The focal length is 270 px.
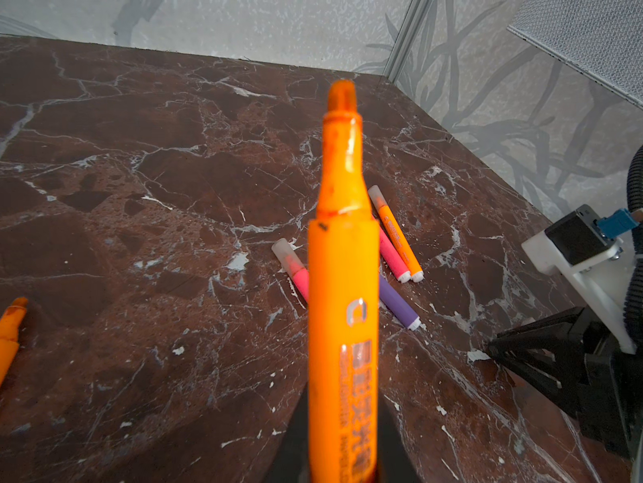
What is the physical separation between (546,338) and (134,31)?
620mm

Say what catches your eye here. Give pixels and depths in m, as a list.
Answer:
- held pen [343, 293]: 0.052 m

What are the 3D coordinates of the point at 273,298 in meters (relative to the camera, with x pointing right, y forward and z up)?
(-0.040, 0.232, -0.045)

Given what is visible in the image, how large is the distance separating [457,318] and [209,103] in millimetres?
398

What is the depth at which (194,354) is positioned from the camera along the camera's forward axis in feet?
0.629

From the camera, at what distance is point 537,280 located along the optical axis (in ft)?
1.177

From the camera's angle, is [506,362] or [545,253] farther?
[506,362]

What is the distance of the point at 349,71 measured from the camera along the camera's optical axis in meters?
0.676

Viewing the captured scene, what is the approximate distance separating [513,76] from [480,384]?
602 millimetres

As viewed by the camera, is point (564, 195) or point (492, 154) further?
point (492, 154)

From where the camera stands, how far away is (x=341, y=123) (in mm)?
54

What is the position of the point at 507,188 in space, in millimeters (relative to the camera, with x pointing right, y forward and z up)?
(376, 514, 98)

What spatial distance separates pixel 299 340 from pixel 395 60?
755mm

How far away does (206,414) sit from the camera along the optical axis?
0.173 metres

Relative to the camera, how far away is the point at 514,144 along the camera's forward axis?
569 mm

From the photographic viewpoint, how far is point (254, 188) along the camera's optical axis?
304 mm

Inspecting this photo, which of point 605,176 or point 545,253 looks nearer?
point 545,253

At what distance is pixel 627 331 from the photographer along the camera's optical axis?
0.512 ft
